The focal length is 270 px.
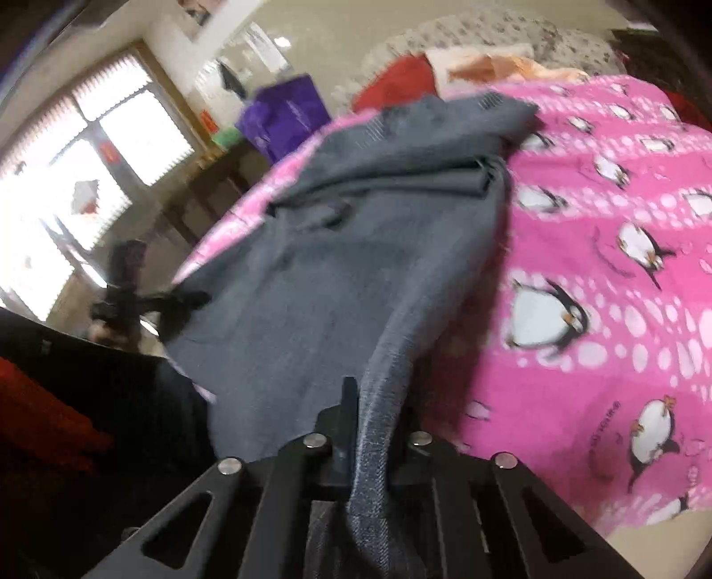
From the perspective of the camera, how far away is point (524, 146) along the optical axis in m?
0.24

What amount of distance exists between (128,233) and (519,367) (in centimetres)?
282.7

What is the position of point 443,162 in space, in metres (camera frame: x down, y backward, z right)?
(-0.163, -0.252, 0.091)

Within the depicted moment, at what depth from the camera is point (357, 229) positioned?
0.827 feet

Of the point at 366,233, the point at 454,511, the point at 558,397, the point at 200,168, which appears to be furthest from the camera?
the point at 200,168

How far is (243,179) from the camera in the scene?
2.41m

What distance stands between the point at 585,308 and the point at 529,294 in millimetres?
38

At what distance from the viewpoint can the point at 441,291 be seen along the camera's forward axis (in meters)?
0.13

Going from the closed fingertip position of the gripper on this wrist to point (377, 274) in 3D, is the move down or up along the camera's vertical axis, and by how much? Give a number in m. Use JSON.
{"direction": "up", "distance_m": 0.066}

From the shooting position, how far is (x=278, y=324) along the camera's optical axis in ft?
0.69

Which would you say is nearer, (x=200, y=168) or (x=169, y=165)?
(x=200, y=168)

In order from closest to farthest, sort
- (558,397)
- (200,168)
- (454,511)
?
1. (454,511)
2. (558,397)
3. (200,168)

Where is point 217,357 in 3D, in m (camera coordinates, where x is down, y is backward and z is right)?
(0.039, -0.230, -0.131)

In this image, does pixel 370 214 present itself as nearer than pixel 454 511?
No

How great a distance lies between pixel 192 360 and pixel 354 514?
10.08 inches

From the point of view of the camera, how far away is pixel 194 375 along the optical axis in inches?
9.30

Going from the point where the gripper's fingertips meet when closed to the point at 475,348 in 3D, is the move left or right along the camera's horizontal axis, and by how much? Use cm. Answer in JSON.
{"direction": "right", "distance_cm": 6.4}

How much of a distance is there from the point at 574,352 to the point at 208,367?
0.28 meters

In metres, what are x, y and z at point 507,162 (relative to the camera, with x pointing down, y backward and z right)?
(-0.174, -0.245, 0.169)

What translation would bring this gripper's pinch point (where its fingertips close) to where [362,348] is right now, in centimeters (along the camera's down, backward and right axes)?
(-1.7, -3.7, 0.1)

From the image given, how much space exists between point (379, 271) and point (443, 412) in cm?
11.3

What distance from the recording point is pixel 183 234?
6.913 ft

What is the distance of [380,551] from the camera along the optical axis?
61 mm

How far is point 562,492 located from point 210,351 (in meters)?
0.30

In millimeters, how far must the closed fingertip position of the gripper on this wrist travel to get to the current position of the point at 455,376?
51

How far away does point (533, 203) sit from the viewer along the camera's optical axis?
0.632 ft

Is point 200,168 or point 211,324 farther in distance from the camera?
point 200,168
